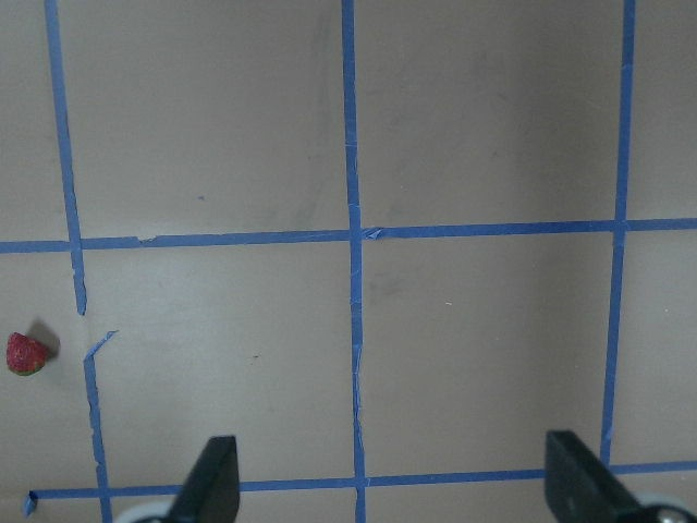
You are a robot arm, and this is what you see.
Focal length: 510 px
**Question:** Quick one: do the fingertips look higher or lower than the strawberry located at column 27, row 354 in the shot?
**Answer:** lower

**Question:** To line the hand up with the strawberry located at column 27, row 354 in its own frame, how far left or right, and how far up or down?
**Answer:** 28.7 centimetres left, then 4.7 centimetres down

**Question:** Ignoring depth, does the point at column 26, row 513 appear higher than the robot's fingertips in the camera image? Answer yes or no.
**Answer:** no

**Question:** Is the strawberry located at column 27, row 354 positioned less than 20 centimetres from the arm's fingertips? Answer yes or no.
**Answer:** no

